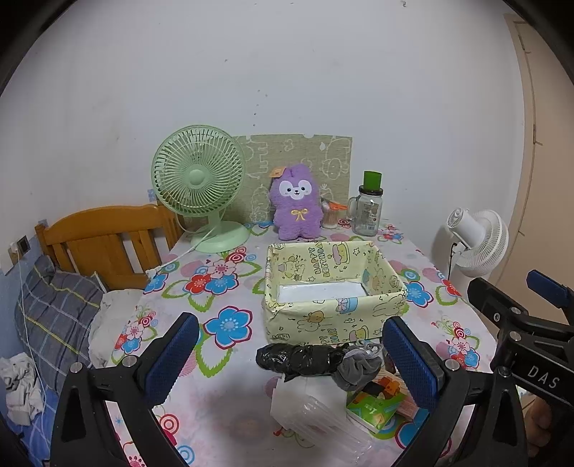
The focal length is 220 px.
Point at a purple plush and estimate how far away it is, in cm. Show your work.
Pixel: (293, 195)
Opposite edges: (274, 206), (319, 199)
Size in the image = √((319 − 274)² + (206 − 199)²) = 46 px
Real size ≈ 12.7 cm
Depth = focal length × real size / size in the image = 220 × 12.7 / 46 = 60.7 cm
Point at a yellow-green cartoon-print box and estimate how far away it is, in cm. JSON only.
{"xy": [349, 318], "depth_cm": 27.9}
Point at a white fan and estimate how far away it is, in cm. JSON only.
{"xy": [471, 261], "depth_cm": 61.9}
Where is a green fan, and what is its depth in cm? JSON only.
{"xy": [198, 167], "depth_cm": 40.6}
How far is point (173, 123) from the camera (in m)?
0.530
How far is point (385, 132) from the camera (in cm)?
60.0
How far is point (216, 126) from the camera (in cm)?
55.7
